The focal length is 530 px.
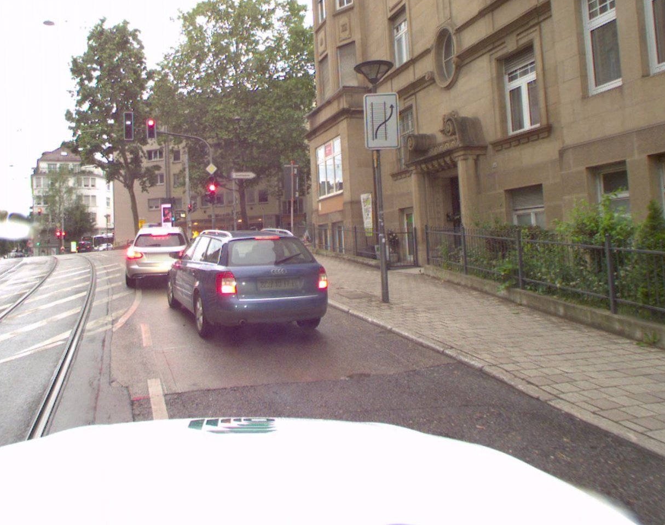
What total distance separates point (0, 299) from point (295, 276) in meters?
7.50

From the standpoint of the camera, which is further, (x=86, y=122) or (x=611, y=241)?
(x=86, y=122)

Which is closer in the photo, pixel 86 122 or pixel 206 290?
pixel 206 290

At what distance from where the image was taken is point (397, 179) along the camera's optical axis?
60.6 ft

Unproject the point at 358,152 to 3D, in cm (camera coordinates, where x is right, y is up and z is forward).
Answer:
(77, 398, 1965)

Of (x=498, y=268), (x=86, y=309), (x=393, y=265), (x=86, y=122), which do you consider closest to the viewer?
(x=86, y=309)

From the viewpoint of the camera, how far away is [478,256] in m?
12.2

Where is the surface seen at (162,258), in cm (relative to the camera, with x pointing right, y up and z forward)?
(-412, 8, 1219)

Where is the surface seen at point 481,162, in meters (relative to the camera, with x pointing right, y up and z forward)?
(3.59, 2.55, 14.31)

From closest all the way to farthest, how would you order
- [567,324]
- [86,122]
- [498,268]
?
[567,324], [498,268], [86,122]

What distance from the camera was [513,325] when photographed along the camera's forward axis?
7925mm

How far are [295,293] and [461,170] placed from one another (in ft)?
28.2

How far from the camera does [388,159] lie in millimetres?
18960

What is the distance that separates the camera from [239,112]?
1731 inches

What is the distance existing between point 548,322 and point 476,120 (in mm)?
7636

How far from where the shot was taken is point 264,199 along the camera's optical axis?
63799 mm

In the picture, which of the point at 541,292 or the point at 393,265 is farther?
the point at 393,265

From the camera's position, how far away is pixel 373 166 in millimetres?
19879

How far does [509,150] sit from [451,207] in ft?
10.3

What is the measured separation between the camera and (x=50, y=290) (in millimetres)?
12036

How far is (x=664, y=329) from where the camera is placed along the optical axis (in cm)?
677

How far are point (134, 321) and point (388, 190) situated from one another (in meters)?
12.5

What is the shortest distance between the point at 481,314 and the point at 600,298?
4.91 feet
